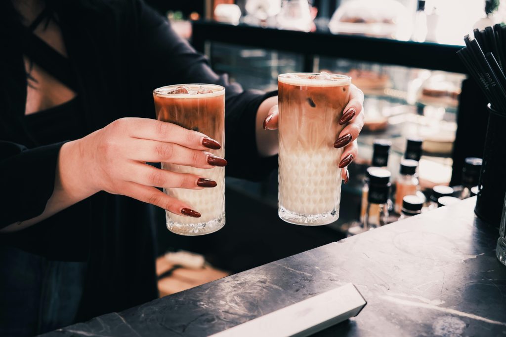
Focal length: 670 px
The physical width of the iced coffee drink near (310, 146) comes out to 6.3 centimetres.
Comparing how far the bottle with black cap near (375, 163) and the iced coffee drink near (310, 146) are from the camera, the nearer is the iced coffee drink.
For the textured glass tumbler near (212, 128), the width is 6.3 centimetres.
The longest visible dimension of the textured glass tumbler near (212, 128) is 15.1 centimetres.
The span of the iced coffee drink near (310, 146) along its longest direction is 15.2 centimetres.
The Euclidean distance from the iced coffee drink near (310, 146) to the bottle with black cap near (375, 163) measures 37.3 centimetres.
